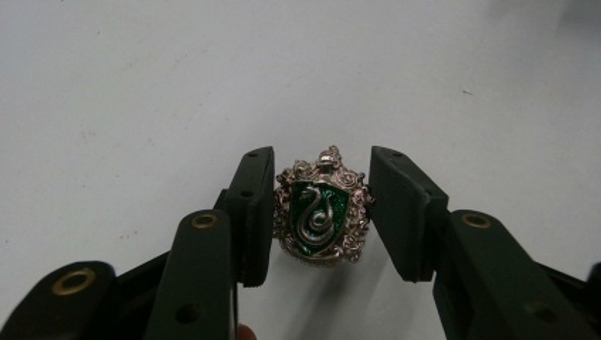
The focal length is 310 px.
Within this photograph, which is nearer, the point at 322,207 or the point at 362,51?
the point at 322,207

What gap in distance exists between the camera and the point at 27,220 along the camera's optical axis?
134 millimetres

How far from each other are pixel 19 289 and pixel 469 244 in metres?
0.16

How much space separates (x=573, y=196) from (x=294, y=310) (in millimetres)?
127

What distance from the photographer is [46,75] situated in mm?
177

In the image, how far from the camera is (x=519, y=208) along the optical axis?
0.421 ft

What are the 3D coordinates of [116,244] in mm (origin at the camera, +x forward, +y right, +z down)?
(127, -77, 31)

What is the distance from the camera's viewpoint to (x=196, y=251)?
6.1 centimetres

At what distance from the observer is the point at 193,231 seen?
0.220ft

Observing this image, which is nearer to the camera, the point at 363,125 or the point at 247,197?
the point at 247,197

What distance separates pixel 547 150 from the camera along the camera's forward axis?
14.2 centimetres

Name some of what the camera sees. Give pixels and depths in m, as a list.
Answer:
- badge [322,216]: 0.089 m

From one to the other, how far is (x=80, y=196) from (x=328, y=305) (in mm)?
120

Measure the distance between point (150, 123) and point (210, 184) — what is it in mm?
51

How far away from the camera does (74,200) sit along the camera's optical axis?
13.8cm

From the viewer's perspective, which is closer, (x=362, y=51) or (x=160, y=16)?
(x=362, y=51)

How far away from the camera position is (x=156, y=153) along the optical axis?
149 mm

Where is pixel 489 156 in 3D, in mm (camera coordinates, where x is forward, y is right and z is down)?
(141, 87, -6)
